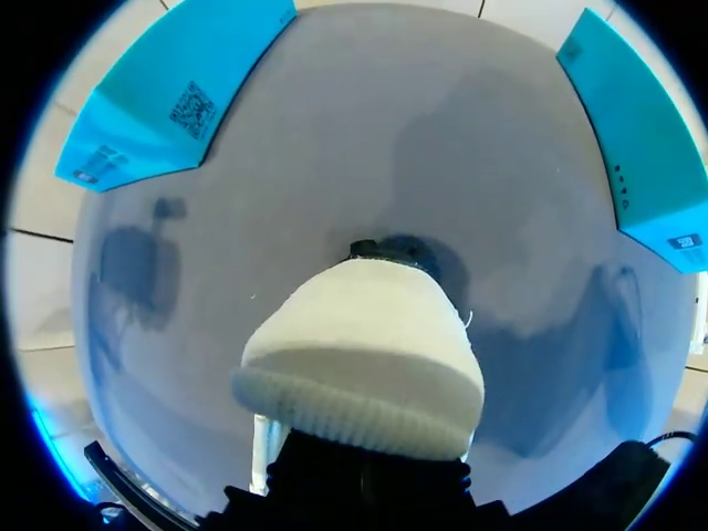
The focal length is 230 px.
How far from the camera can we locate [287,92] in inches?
6.11

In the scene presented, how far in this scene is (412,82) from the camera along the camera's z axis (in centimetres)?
14.9

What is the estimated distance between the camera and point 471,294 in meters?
0.14

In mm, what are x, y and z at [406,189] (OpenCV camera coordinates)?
(24, -53, 143)

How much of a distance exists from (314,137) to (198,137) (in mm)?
112

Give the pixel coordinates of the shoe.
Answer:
[365,366]

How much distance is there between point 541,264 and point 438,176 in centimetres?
9.7

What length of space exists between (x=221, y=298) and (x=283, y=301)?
5.4 centimetres

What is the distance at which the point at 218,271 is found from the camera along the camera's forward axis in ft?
0.49

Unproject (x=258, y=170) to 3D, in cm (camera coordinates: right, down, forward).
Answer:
(-8.5, -7.7, 15.1)

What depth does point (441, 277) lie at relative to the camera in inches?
5.47

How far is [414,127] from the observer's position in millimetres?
146

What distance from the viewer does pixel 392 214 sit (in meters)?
0.14

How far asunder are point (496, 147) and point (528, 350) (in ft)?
0.50

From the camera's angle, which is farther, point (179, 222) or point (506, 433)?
point (179, 222)

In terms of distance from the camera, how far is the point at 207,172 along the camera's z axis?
155mm
